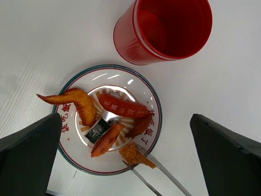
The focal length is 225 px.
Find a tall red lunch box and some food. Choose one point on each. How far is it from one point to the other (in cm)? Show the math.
Tall red lunch box: pixel (167, 19), depth: about 40.2 cm
Food: pixel (122, 106), depth: about 39.8 cm
Offset in the image plane: about 17.6 cm
Depth offset = 40.2 - 39.8 = 0.4 cm
Straight-line distance = sqrt(offset in the image plane^2 + depth offset^2) = sqrt(17.6^2 + 0.4^2) = 17.6 cm
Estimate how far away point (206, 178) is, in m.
0.124
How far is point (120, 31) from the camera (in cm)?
36.0
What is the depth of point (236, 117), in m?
0.497
